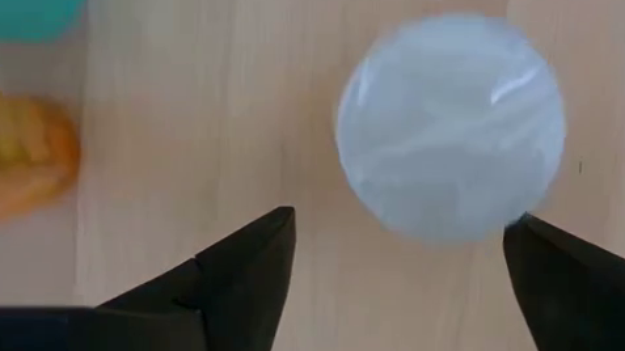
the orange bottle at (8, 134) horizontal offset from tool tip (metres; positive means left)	+0.11
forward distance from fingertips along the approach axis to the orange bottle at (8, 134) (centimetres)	2
